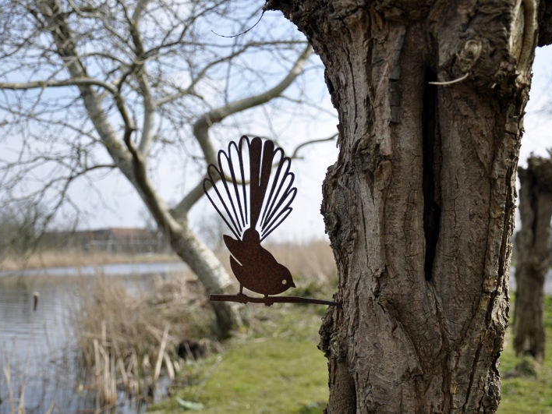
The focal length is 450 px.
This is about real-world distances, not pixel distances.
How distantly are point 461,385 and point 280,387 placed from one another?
3.46 meters

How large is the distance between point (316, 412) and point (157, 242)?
4357 millimetres

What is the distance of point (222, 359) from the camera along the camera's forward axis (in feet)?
18.5

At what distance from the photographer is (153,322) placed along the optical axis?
20.4 ft

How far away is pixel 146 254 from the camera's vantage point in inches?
280

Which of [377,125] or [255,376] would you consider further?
[255,376]

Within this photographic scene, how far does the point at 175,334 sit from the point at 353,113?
237 inches

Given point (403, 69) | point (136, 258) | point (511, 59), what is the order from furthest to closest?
1. point (136, 258)
2. point (403, 69)
3. point (511, 59)

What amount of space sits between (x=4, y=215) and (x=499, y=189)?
230 inches

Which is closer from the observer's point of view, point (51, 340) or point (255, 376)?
point (255, 376)

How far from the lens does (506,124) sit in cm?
123

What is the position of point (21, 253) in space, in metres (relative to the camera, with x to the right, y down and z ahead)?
(-3.23, 0.59, 5.79)

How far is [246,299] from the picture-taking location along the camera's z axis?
1.70 m

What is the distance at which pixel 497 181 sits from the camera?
126 cm

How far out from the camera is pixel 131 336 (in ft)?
19.3

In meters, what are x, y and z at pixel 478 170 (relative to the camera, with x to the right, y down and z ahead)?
(0.57, -0.10, 1.28)

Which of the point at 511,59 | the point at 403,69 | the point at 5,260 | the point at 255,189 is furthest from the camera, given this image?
the point at 5,260

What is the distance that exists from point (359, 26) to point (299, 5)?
295 mm

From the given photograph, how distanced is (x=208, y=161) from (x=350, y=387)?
5.47 metres

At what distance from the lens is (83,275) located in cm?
577

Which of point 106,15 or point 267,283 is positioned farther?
point 106,15

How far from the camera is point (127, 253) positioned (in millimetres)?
6695

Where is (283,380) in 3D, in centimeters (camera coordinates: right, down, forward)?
(8, 181, 472)
